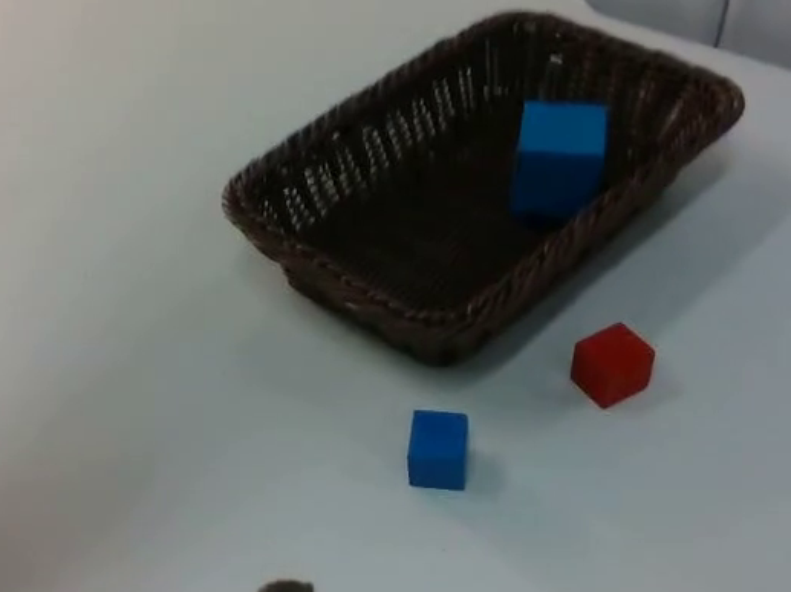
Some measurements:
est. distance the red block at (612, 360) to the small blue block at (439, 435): 10.4 cm
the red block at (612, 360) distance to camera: 49.0 cm
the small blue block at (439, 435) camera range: 46.4 cm
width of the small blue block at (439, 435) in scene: 2.7 cm
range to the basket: 61.9 cm
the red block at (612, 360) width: 4.3 cm
